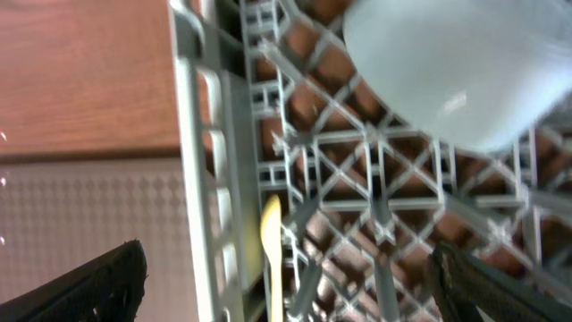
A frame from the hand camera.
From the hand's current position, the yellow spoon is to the left.
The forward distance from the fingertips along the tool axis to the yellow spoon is 11 centimeters.
